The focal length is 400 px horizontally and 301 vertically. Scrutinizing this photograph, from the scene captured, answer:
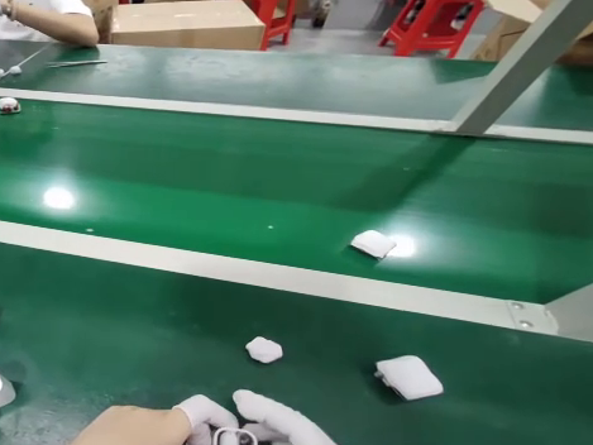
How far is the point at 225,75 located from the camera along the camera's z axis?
0.838 metres

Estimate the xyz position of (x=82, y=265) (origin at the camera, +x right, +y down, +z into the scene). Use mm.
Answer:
(-223, 63, 395)

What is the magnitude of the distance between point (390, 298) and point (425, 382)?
0.372 ft

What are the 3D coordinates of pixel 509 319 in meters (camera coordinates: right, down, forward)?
(0.185, 0.125, 0.496)

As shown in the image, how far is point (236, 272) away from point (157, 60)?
0.732 metres

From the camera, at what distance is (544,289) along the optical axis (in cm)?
54.5

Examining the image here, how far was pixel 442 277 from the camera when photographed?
1.704ft

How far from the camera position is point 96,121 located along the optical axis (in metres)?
0.773

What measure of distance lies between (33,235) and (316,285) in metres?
0.333

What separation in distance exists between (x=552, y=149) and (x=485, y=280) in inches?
15.71

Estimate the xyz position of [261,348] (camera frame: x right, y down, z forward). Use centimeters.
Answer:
(-2.9, 14.8, 37.0)

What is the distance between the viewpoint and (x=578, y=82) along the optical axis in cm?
104.0

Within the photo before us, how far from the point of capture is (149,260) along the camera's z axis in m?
0.428

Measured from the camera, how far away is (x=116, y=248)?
0.431 meters

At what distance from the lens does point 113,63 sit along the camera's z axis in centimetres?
84.6

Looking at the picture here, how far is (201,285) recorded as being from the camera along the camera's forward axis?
423 mm

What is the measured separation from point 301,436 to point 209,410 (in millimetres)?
58
